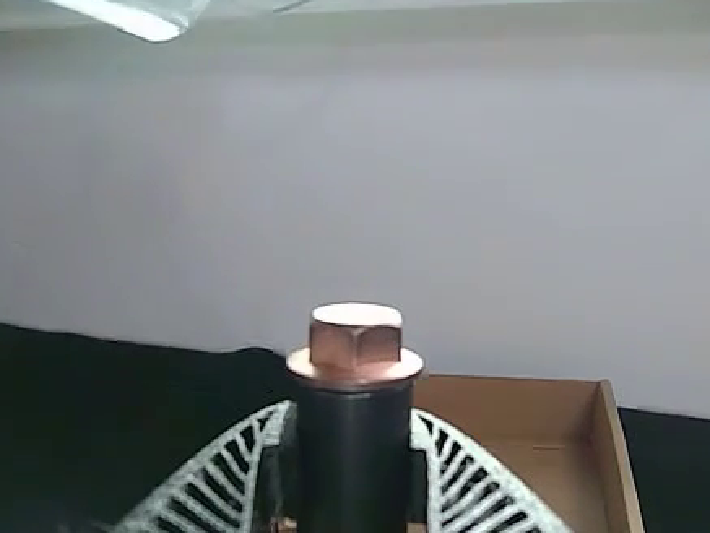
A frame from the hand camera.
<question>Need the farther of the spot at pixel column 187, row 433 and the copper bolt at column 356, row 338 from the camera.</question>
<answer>Probably the spot at pixel column 187, row 433.</answer>
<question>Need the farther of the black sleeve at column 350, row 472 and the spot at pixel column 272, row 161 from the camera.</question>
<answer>Probably the spot at pixel column 272, row 161.</answer>
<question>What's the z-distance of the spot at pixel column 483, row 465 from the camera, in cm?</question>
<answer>The depth is 11.3cm.</answer>
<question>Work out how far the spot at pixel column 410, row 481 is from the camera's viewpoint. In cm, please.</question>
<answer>The camera is 12.5cm from the spot at pixel column 410, row 481.</answer>
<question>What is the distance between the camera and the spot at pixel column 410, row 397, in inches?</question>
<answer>I'd say 4.9in.</answer>
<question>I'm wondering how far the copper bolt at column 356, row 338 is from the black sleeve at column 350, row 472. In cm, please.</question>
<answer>Roughly 2.2cm.</answer>
